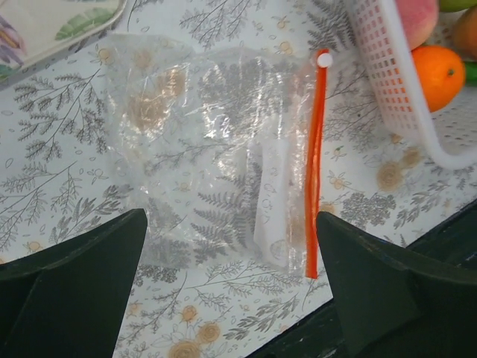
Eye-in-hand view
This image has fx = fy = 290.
Is the basket at x=446, y=132 at a distance of less than 600 millimeters from the tips of the gripper fingers? True or false? true
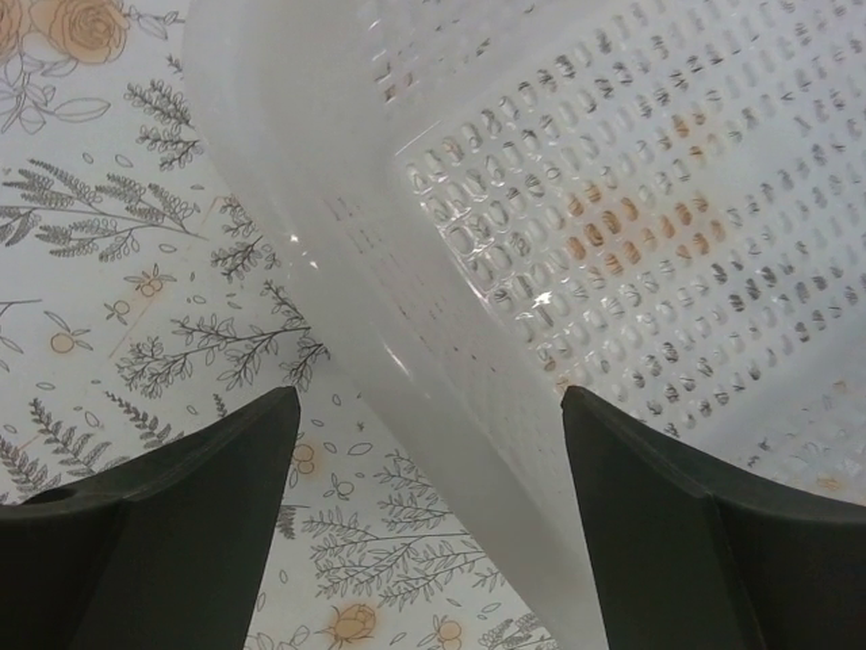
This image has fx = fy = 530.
Is the basket at x=518, y=199 at a distance of less than 50 millimeters from the tips of the gripper fingers? True or false? false
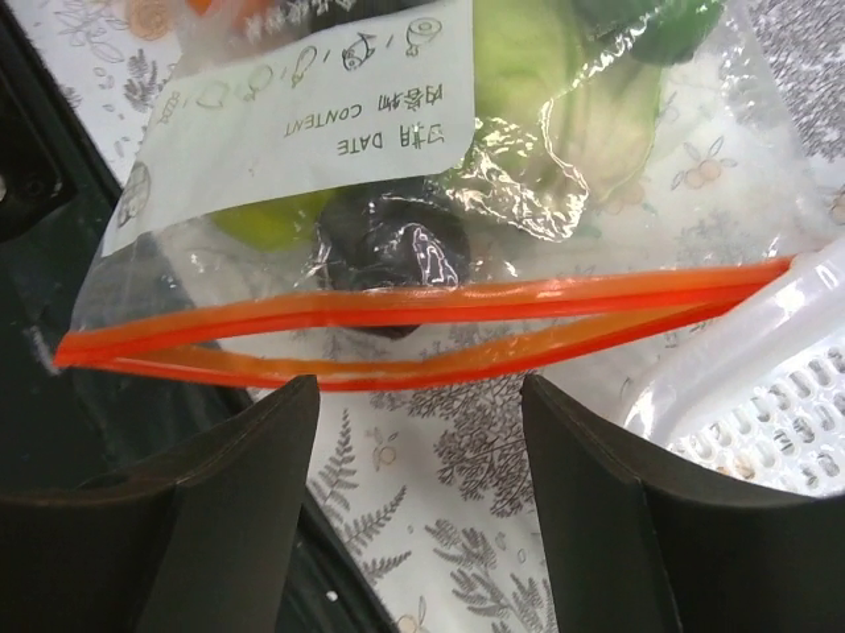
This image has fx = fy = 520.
Is the white label at x=365, y=102 at a distance of less than 54 millimeters from the tips of the gripper fingers? True or false? false
